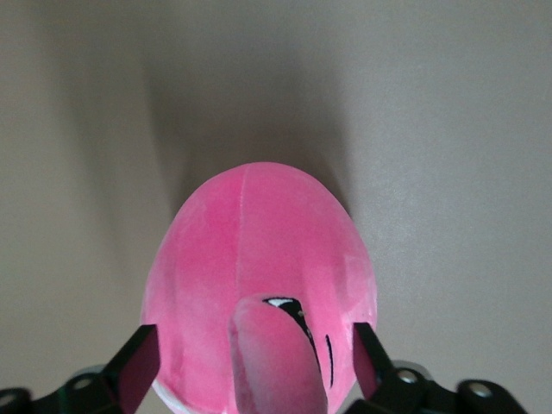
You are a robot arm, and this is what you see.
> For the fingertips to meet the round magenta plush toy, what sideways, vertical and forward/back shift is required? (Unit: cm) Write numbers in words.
zero centimetres right / three centimetres up / one centimetre back
